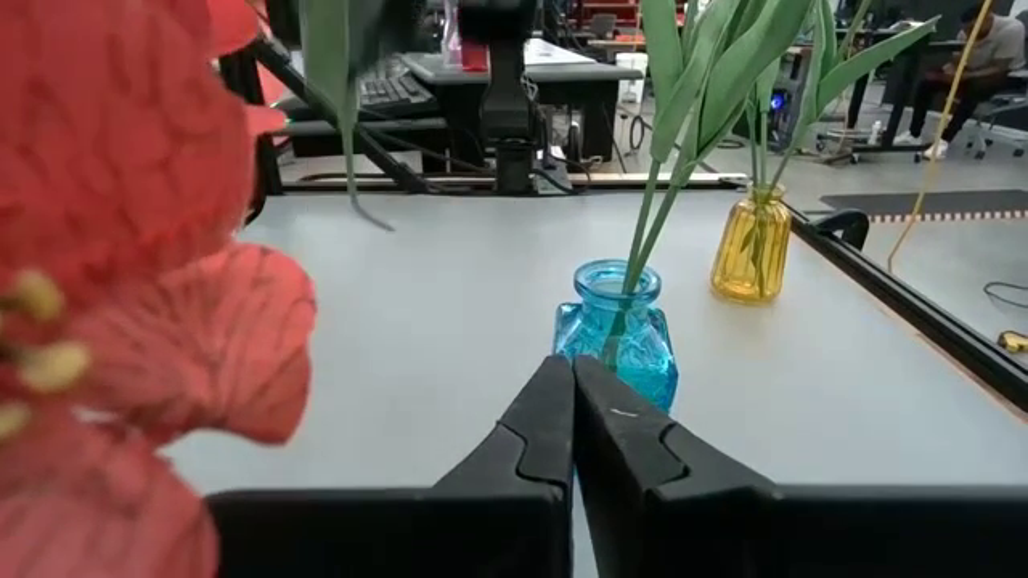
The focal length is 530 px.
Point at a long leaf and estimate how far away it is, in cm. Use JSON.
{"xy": [844, 74], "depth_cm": 37.8}
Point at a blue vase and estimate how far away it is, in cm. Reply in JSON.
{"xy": [644, 366], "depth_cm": 27.4}
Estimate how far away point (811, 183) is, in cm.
445.9
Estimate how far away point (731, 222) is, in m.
0.518
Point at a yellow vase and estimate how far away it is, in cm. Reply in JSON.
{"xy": [747, 273], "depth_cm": 51.0}
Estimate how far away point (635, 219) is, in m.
0.709
